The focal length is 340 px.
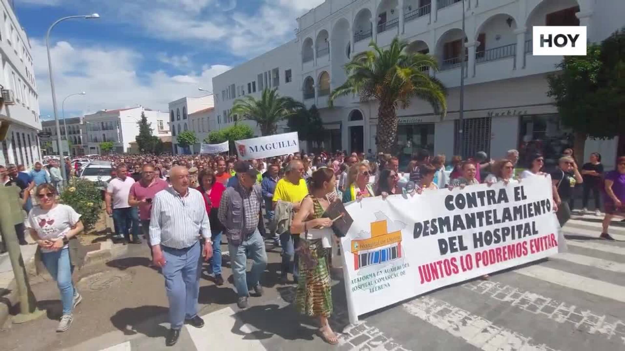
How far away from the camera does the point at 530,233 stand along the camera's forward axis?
16.5 ft

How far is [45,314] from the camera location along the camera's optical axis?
13.6 feet

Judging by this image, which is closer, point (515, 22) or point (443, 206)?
point (443, 206)

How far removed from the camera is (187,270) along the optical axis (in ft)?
11.7

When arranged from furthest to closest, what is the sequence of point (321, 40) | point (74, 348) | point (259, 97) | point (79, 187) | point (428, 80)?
point (259, 97) → point (321, 40) → point (428, 80) → point (79, 187) → point (74, 348)

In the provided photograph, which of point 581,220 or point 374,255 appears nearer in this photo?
point 374,255

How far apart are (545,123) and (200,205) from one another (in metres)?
16.7

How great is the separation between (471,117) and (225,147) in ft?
43.9

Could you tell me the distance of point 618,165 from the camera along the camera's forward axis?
6.16 m

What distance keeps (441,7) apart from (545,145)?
29.3ft

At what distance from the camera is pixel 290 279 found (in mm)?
5012

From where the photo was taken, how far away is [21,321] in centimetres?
396

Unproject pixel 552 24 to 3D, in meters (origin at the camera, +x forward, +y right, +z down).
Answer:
(14.98, 10.45, -6.58)

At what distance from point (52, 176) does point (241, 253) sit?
45.5 feet

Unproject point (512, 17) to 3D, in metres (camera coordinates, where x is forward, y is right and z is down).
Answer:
(15.95, 9.27, -7.34)

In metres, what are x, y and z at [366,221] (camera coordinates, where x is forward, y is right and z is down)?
(3.72, 0.58, 0.50)

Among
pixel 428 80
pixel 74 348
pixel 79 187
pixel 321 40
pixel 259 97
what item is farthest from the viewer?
pixel 259 97

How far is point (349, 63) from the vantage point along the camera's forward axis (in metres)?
16.6

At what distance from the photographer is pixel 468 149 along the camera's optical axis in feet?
60.7

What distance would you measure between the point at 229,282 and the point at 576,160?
43.3 ft

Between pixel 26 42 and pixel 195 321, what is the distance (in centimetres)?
3794

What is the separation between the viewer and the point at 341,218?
10.9 feet
